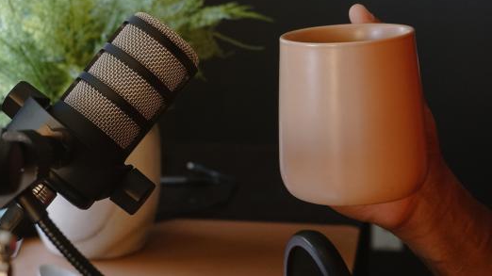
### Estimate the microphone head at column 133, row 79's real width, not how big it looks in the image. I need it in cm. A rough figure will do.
My estimate is 5 centimeters.

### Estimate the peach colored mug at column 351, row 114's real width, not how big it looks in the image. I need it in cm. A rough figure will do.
My estimate is 9 centimeters.

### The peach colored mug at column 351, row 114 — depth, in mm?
I'd say 905 millimeters.

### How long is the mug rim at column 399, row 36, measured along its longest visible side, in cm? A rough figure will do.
Around 9 centimeters long.

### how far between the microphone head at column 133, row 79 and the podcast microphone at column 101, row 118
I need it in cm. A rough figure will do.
Best guess: 4 centimeters.

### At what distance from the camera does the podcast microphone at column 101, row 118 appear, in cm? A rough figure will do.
Roughly 89 centimeters.

